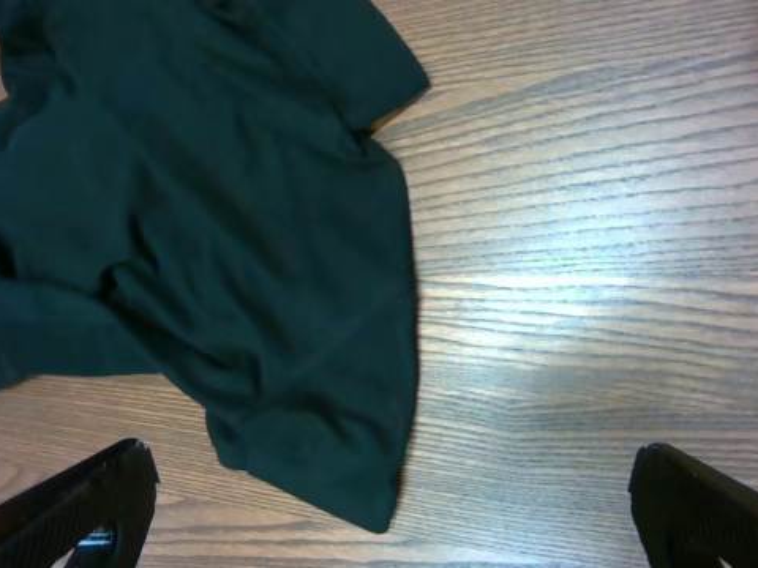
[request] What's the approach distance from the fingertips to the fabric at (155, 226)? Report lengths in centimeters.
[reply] 29.7 cm.
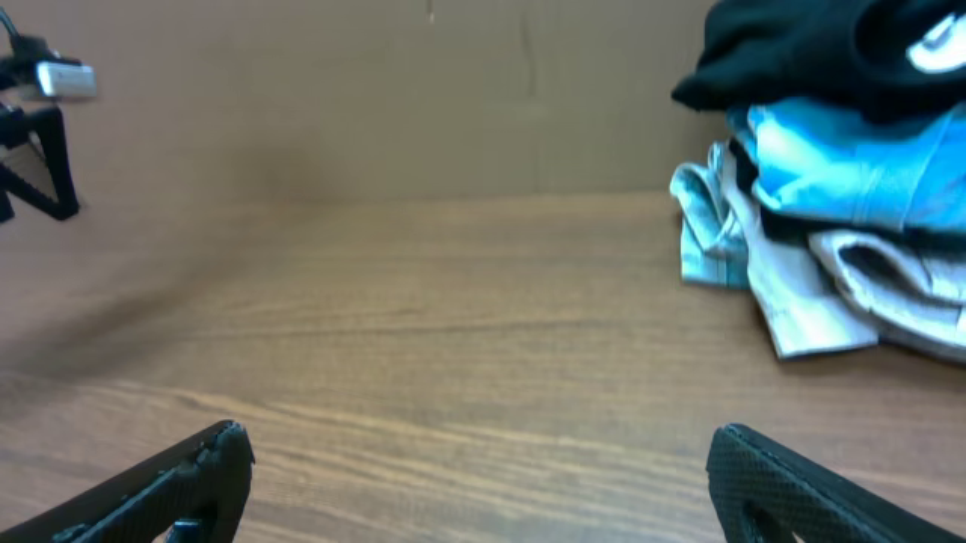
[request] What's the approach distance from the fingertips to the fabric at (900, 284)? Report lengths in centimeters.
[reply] 17.7 cm.
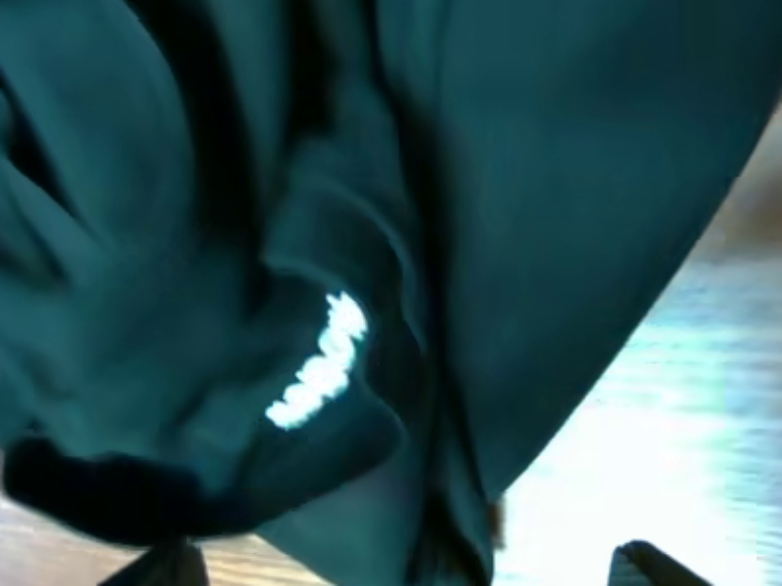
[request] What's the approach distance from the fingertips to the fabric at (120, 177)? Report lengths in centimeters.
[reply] 4.2 cm.
